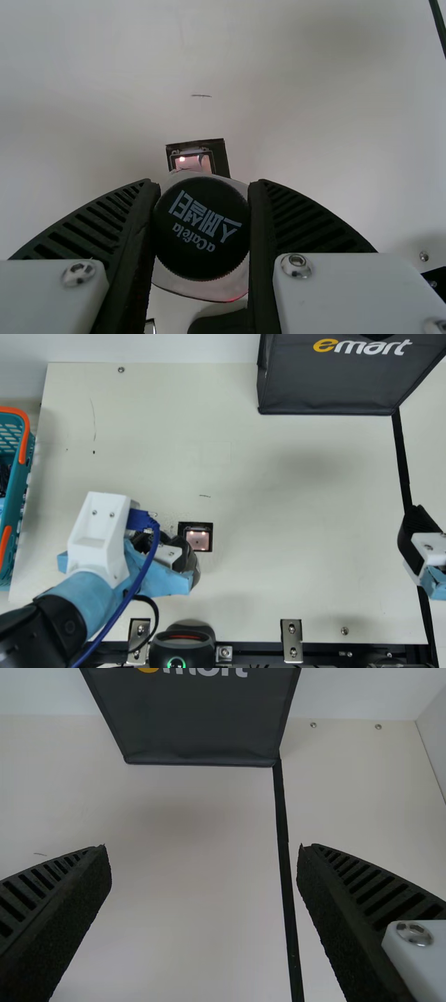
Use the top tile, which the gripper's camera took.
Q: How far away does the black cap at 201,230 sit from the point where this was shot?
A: 4.0 inches
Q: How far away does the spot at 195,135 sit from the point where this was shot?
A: 13.1 inches
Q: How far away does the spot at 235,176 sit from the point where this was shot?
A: 13.2 inches
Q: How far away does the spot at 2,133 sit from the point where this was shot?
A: 11.3 inches
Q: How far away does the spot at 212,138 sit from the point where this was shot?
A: 13.2 inches
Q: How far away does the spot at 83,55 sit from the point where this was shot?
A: 12.5 inches
